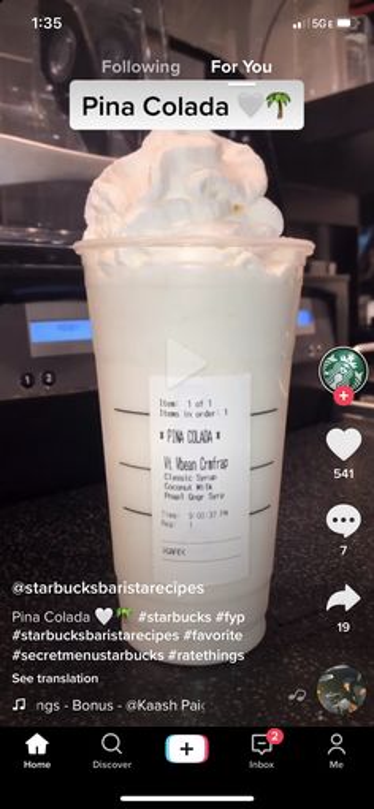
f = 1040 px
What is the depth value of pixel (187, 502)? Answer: 17.6 inches.
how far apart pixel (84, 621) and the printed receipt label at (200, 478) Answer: 3.5 inches.
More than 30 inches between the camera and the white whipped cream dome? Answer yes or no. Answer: No.
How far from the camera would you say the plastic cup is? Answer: 17.3 inches.
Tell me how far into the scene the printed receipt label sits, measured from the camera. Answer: 17.5 inches.
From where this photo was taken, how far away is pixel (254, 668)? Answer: 17.9 inches.
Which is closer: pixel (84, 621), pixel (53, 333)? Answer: Pixel (84, 621).
